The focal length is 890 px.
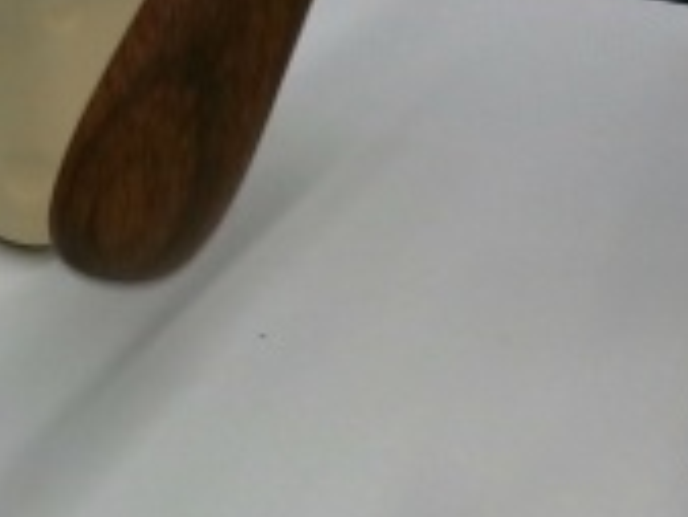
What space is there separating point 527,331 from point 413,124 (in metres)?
0.144

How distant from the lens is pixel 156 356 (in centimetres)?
26.8

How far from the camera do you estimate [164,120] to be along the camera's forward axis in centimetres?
10.6

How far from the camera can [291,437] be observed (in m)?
0.248

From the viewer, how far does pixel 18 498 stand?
8.53 inches

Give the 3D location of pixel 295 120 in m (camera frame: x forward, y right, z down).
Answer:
(0.405, -0.023, -0.062)

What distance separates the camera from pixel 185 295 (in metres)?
0.293

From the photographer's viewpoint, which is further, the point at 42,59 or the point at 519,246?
the point at 519,246

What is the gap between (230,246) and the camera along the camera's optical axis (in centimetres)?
32.0

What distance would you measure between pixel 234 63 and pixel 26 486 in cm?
15.7

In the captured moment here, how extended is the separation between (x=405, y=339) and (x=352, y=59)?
0.712ft

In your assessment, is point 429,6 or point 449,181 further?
point 429,6

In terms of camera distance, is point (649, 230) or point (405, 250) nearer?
point (405, 250)

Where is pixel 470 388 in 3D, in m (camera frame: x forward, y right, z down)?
(0.275, 0.037, 0.040)

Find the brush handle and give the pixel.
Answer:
[197, 79]

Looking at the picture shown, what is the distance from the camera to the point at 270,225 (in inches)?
13.15

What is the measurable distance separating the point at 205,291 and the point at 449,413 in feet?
0.298

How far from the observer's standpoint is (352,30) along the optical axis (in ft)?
1.621
